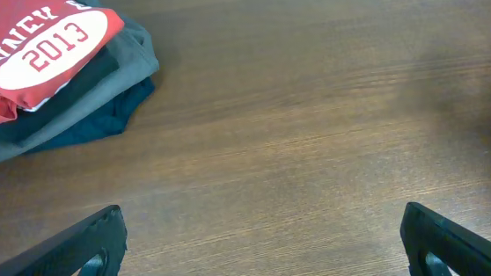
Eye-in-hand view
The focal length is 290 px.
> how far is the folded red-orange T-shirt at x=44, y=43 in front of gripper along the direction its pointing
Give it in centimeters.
Roughly 27.4 cm ahead of the tips.
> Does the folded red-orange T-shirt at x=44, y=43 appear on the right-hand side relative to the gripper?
No.
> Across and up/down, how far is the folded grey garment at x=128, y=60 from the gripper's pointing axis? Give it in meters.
Move the gripper 0.202 m to the left and 0.035 m down.
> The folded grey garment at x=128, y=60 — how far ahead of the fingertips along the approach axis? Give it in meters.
It's 0.341 m.
